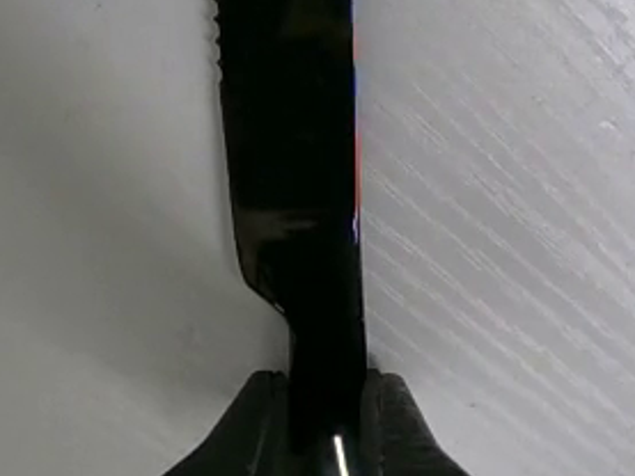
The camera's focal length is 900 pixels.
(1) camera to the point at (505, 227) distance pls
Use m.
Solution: That's 0.142 m.
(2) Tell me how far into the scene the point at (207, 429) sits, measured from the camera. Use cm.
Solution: Depth: 15.2 cm.
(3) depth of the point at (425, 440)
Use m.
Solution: Approximately 0.108 m.
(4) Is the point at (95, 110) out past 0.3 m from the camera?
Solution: No.
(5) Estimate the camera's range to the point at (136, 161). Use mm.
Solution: I'd estimate 138 mm.
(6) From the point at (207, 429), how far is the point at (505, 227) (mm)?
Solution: Straight line: 60 mm.
